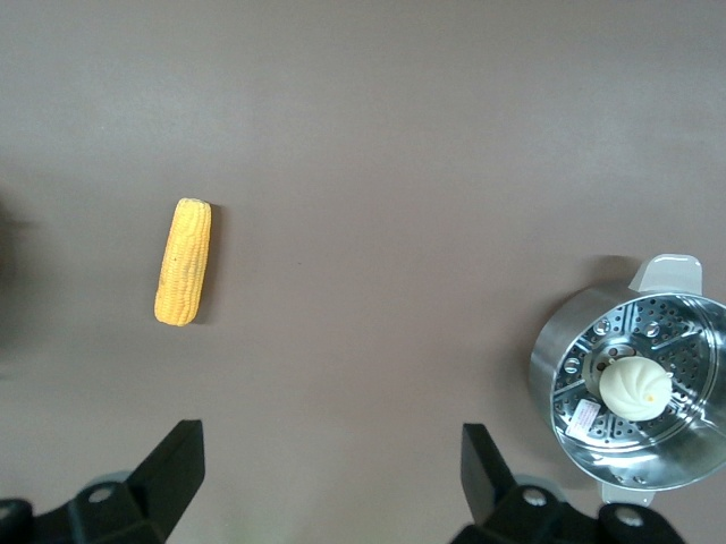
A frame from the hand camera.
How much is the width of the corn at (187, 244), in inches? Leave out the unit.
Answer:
1.8
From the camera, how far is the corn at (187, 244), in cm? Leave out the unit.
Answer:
50.2
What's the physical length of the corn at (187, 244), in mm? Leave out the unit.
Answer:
149
